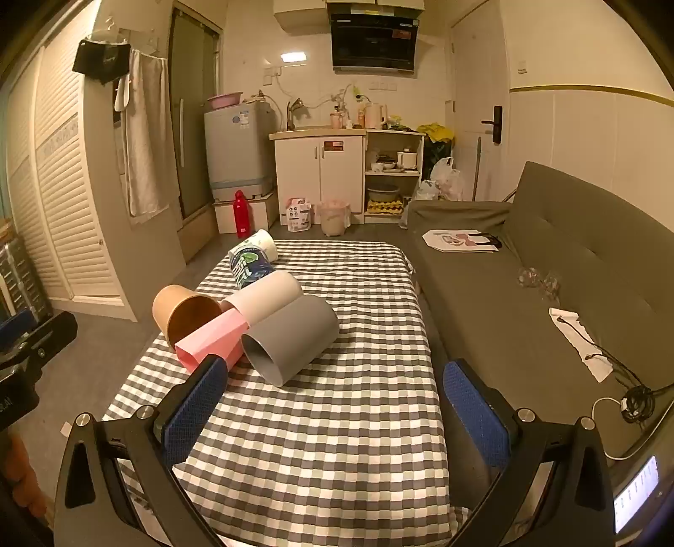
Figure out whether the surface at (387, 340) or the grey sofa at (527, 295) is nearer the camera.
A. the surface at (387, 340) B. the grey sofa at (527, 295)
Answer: A
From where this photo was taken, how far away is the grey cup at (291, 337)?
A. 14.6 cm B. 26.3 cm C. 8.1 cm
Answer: B
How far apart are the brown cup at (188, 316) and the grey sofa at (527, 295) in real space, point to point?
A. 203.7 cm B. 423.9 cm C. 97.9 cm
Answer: C
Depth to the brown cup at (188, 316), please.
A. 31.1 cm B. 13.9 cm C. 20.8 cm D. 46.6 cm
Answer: A
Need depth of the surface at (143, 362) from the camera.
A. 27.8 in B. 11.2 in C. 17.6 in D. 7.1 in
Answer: B
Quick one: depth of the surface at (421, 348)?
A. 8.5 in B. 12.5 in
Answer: B
